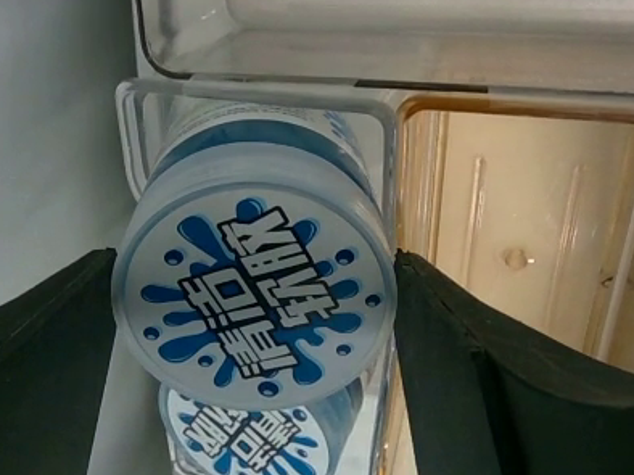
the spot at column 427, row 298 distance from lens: 5 inches
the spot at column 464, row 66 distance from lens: 7 inches
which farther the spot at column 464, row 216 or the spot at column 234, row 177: the spot at column 464, row 216
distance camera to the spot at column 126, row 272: 5 inches
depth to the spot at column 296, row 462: 8 inches
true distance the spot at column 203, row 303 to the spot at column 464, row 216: 5 inches
